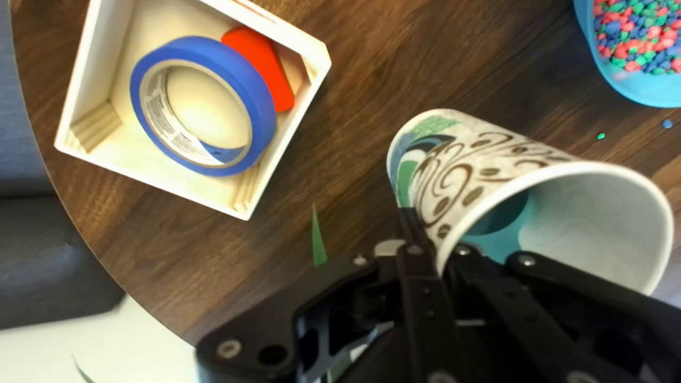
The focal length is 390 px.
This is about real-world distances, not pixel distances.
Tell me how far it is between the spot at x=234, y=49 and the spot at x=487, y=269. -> Best guess: 8.4 inches.
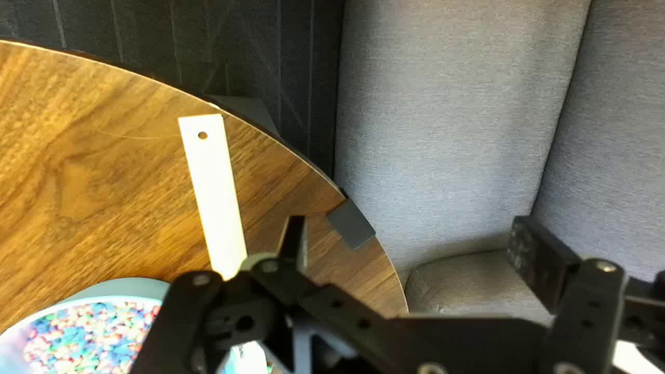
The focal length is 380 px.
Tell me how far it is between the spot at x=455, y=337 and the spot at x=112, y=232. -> Best guess: 11.4 inches.
